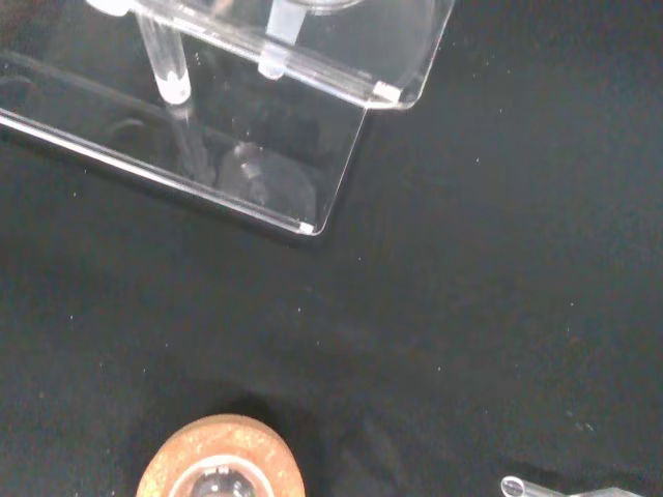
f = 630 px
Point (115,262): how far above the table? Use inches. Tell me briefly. Its height is 0.0 inches.
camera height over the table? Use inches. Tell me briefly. The camera is at 13.3 inches.
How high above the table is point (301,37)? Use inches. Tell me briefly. It's 6.9 inches up.
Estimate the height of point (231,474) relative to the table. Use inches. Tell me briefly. Its height is 1.4 inches.
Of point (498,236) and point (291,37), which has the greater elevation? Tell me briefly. Point (291,37) is higher.
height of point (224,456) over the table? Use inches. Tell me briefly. It's 1.3 inches up.
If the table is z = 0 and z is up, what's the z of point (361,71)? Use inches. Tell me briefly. Its height is 6.9 inches.
